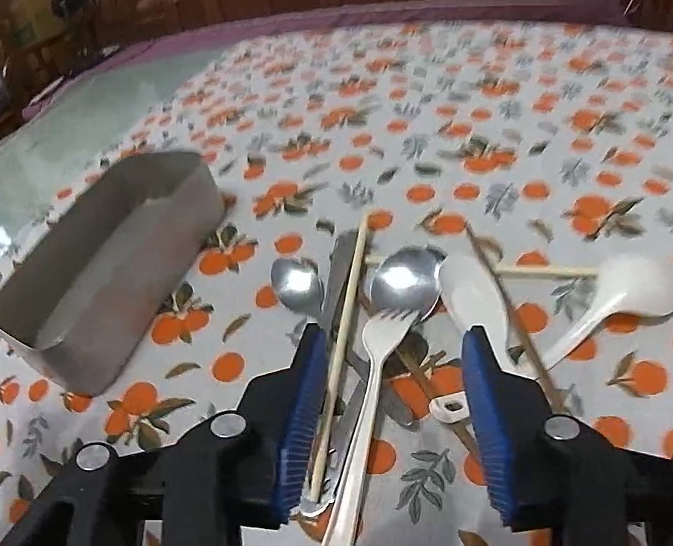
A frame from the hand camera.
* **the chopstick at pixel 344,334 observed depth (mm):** 263
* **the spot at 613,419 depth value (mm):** 187
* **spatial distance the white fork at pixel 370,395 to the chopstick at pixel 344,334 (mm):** 45
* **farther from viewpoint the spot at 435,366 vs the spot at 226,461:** spot at 435,366
